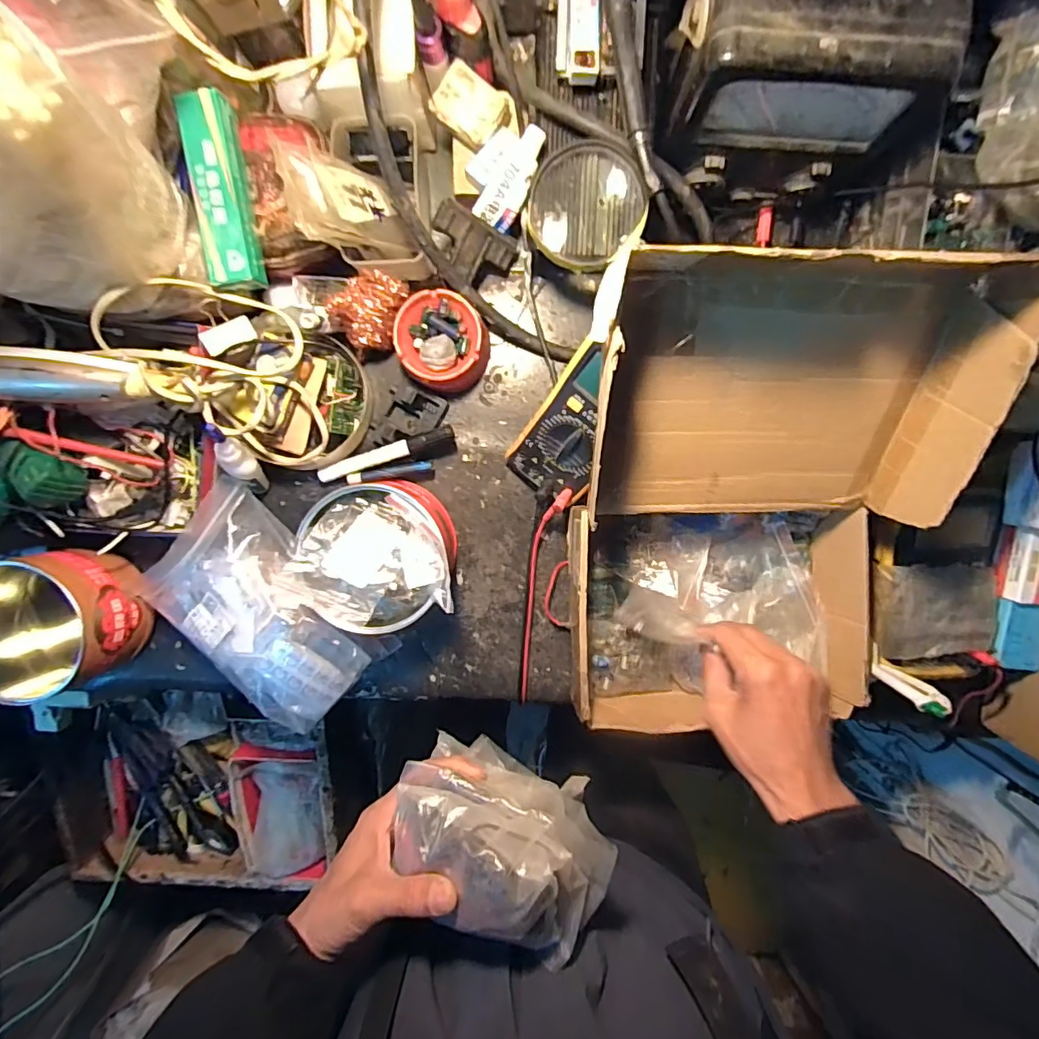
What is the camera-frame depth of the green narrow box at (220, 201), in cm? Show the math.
Edges: (200, 87), (239, 290)
Actual size parallel to the image plane: about 16.4 cm
Size in pixels = sqrt((239 - 200)^2 + (290 - 87)^2) = 207 px
Focal length: about 520 px
Depth = focal length * actual size / size in pixels = 520 * 16.4 / 207 = 41.2 cm
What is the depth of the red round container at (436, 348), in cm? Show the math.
Edges: (441, 288), (441, 394)
Actual size parallel to the image plane: about 9.8 cm
Size in pixels = 394 - 288 = 106 px
Depth = focal length * actual size / size in pixels = 520 * 9.8 / 106 = 48.1 cm
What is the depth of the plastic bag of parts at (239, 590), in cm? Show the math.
Edges: (183, 532), (345, 692)
Actual size parallel to the image plane: about 21.9 cm
Size in pixels = sqrt((345 - 183)^2 + (692 - 532)^2) = 228 px
Depth = focal length * actual size / size in pixels = 520 * 21.9 / 228 = 49.9 cm
